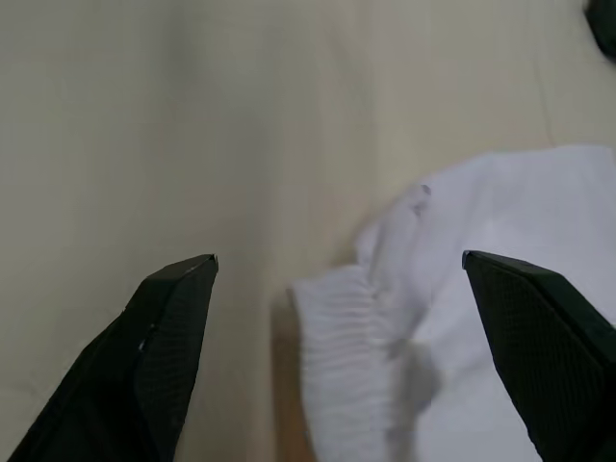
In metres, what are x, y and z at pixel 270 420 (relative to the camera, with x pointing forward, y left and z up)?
(0.102, 0.009, -0.051)

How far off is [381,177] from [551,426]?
112 mm

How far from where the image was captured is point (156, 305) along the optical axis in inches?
2.69

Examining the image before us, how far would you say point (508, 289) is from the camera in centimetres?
8.1

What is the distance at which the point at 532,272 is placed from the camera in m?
0.077

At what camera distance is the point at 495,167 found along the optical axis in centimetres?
17.9

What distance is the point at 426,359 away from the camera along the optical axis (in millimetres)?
112

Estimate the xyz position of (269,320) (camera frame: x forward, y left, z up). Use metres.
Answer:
(0.114, 0.010, -0.027)

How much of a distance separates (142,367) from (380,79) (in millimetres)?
180

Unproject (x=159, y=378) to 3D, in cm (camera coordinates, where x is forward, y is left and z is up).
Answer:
(6.4, 2.5, -2.5)

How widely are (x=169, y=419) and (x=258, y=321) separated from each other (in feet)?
0.155

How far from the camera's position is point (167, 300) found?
7.0 centimetres

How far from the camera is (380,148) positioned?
6.72 inches

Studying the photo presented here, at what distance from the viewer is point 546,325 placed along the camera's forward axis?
0.068 metres

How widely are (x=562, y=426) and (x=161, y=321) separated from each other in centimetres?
7.2

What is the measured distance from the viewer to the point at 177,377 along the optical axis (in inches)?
2.78
